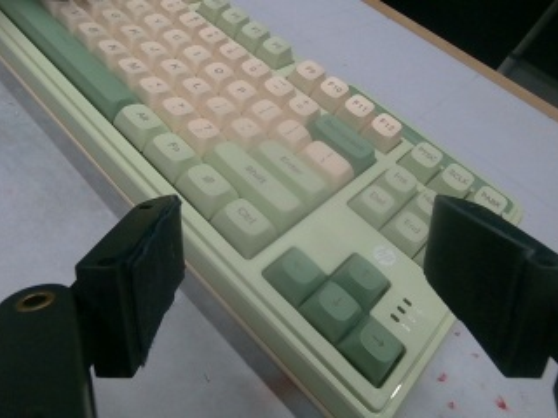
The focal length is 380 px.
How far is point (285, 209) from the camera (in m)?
0.158
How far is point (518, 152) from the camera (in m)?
0.309
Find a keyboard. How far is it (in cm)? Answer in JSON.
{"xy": [211, 119], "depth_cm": 18.9}
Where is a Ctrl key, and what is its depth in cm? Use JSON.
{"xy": [241, 222], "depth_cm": 15.1}
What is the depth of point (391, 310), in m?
0.148
